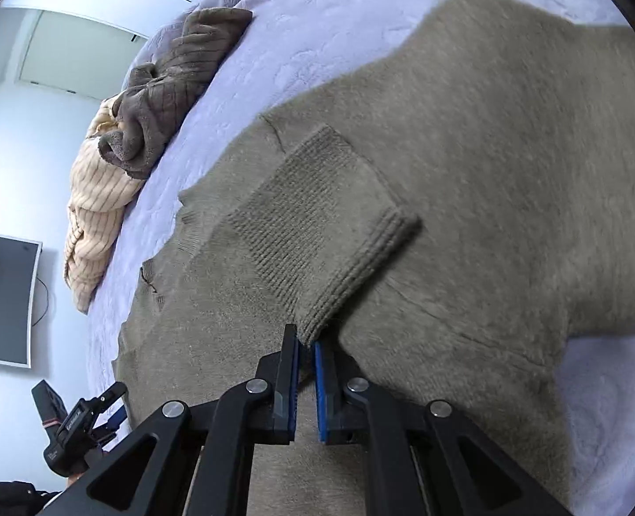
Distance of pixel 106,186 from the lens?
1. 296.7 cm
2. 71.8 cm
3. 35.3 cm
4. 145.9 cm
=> 3
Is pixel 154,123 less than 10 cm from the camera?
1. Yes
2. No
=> 2
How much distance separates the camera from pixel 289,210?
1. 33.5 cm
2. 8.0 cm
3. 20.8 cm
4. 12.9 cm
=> 4
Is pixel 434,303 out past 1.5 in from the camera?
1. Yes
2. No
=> 1
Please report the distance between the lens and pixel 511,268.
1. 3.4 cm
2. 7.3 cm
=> 2
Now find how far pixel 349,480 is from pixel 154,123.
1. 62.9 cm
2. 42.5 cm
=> 2
